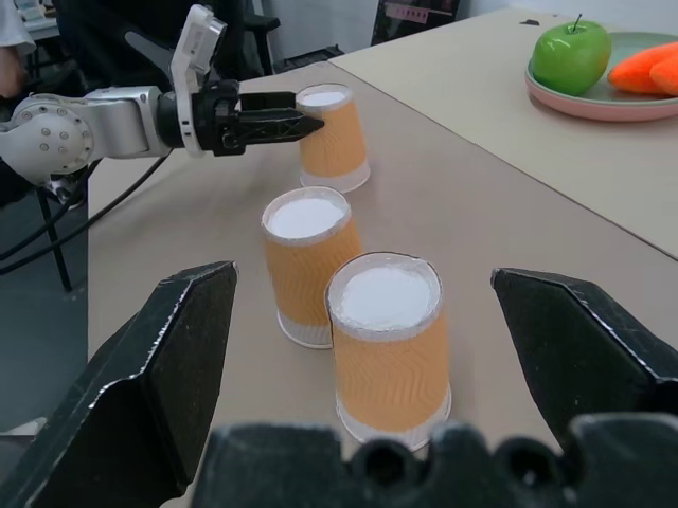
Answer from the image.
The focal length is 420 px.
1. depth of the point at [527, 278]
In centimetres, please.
8.7 cm
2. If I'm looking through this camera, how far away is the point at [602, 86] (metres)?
0.472 m
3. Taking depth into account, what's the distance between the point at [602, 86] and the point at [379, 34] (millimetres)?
839 mm
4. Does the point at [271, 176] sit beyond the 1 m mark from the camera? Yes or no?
no
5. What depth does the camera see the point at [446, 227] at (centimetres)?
34.8 cm
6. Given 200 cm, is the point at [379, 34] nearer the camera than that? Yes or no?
yes
